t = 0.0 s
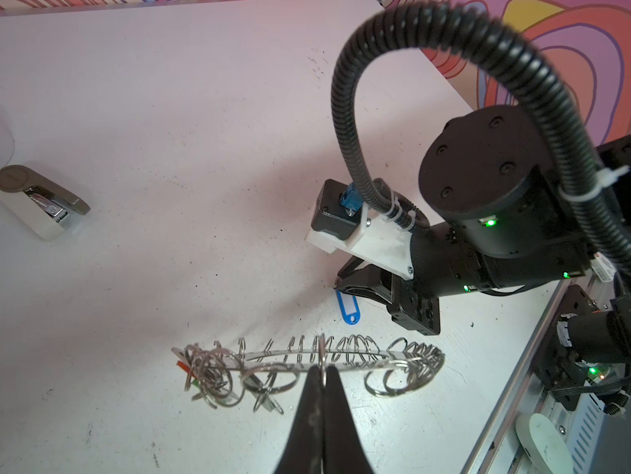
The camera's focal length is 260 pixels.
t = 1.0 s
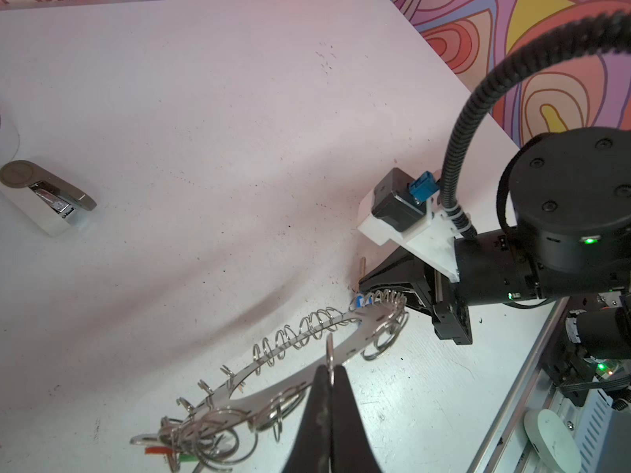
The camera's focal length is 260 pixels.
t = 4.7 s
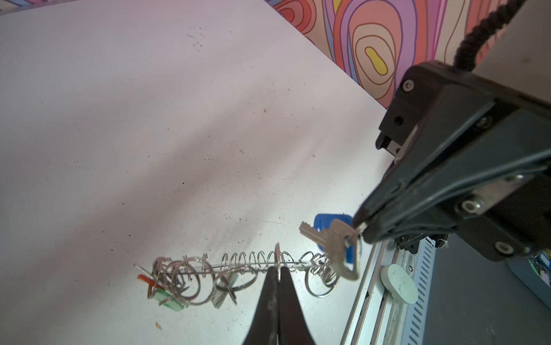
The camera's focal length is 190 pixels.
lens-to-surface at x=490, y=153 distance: 74mm
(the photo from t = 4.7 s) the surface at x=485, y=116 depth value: 89mm
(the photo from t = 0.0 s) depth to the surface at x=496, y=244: 141mm
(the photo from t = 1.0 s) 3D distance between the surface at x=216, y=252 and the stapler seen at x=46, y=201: 146mm
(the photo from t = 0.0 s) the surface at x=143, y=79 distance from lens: 350mm
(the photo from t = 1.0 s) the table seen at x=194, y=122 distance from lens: 343mm
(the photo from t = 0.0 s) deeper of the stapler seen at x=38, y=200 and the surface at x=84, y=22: the surface at x=84, y=22
